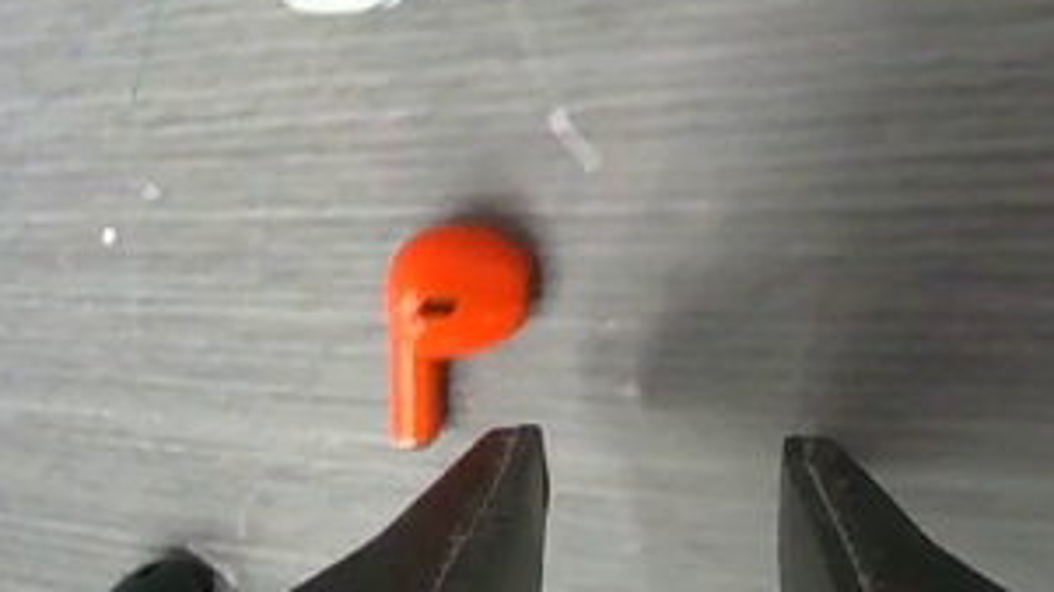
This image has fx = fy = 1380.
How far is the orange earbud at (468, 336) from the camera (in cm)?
15.8
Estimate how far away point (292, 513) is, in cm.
19.3
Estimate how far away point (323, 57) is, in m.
0.165
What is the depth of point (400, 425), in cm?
17.0
